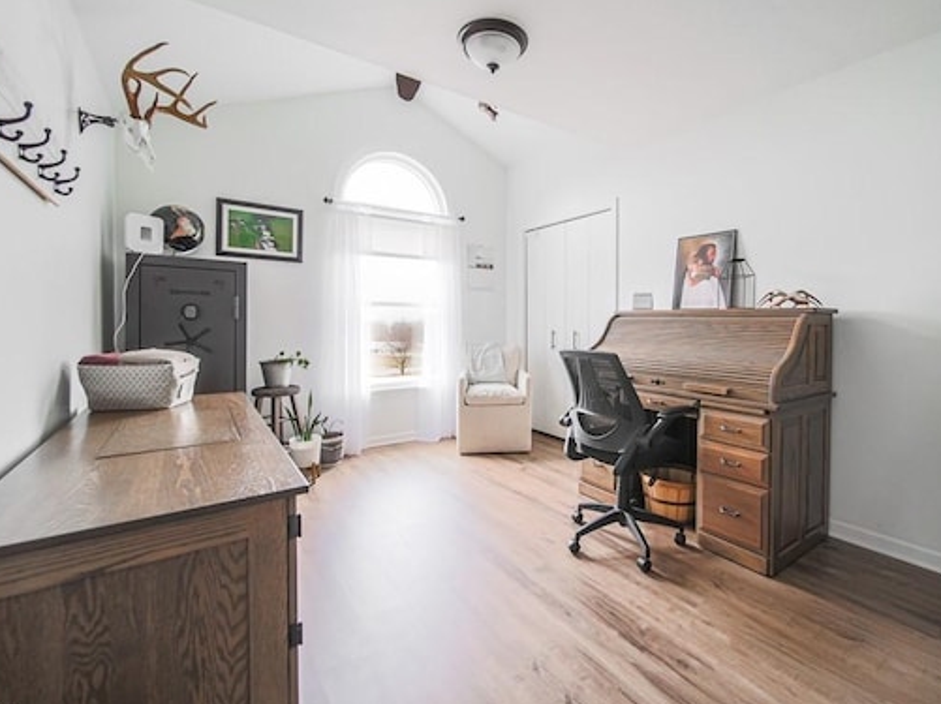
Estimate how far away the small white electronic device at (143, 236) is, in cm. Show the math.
Endpoints: (143, 213), (143, 254)
True span ≈ 25.4 cm
Span in pixels = 254 − 213 = 41 px
Focal length ≈ 450 px
Distance from the camera = focal length × true span ÷ span in pixels = 450 × 25.4 ÷ 41 = 278.8 cm
